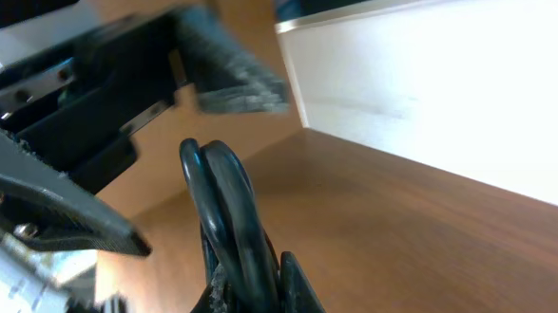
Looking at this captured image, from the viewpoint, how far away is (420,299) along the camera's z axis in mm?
467

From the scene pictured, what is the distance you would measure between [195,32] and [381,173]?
702 millimetres

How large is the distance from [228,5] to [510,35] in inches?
28.93

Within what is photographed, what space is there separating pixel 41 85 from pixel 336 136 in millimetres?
967

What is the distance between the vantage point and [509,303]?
0.428 meters

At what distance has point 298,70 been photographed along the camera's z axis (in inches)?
41.82

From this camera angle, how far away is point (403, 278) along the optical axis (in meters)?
0.506

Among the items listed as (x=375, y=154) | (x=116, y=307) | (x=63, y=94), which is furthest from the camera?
(x=375, y=154)

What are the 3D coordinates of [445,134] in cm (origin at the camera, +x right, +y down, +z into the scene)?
(36.0, -4.9, 67.9)

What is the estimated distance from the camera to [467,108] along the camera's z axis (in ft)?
1.993

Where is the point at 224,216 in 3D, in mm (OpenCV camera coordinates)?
(-13, 15, 76)

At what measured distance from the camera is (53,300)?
0.394 metres

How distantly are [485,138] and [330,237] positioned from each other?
0.357m

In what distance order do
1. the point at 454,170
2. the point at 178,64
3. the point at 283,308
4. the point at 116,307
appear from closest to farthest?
the point at 283,308
the point at 178,64
the point at 116,307
the point at 454,170

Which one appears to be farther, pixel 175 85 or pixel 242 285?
pixel 175 85

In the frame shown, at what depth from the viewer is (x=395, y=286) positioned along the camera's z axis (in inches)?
19.61

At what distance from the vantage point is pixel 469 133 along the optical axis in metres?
0.630

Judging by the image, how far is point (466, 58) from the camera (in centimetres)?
56.6

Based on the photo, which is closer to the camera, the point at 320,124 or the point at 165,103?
the point at 165,103

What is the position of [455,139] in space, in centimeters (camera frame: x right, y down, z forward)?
(37.3, -3.5, 66.2)

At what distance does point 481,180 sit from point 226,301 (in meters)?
0.731

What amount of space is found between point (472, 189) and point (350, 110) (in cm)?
39.6
